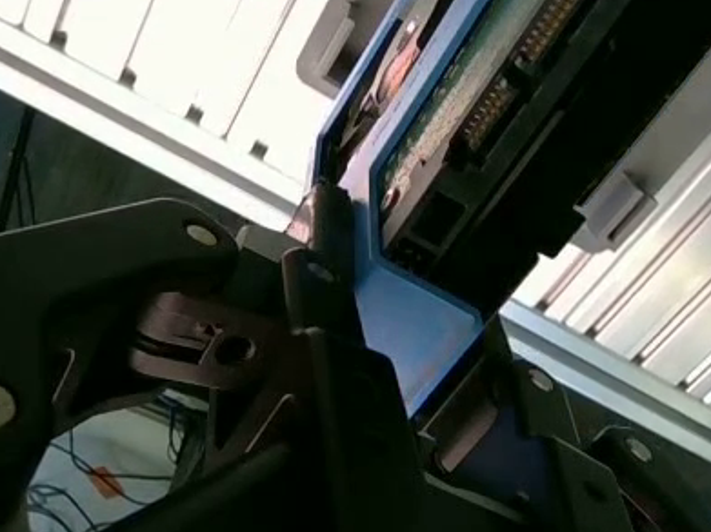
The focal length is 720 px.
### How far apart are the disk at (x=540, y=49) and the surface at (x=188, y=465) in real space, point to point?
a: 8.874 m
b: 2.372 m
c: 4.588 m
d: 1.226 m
d

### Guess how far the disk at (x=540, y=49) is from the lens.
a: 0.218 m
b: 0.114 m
b

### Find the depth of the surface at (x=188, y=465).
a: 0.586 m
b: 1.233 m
b

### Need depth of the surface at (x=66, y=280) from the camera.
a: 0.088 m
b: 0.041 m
a

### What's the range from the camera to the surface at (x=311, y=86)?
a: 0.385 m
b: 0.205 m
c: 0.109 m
a

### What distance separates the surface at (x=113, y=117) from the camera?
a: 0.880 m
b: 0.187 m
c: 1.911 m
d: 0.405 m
d

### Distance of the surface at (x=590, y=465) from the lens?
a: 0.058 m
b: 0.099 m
b

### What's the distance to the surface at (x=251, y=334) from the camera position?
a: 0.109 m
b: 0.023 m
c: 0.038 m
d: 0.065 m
a

